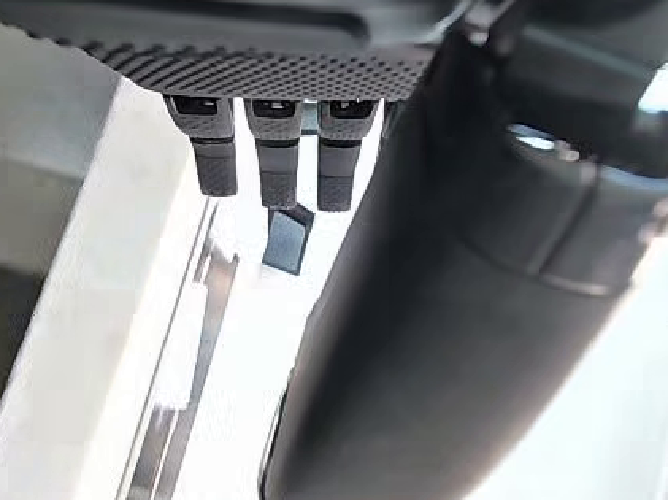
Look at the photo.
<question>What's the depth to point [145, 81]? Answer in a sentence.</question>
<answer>Point [145, 81] sits about 9.2 cm away.</answer>
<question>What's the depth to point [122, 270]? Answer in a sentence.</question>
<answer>Point [122, 270] sits about 25.4 cm away.</answer>
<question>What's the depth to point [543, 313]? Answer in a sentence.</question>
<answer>Point [543, 313] sits about 5.0 cm away.</answer>
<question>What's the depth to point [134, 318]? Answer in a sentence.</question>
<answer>Point [134, 318] sits about 25.2 cm away.</answer>
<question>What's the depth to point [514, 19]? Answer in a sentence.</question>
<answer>Point [514, 19] sits about 4.8 cm away.</answer>
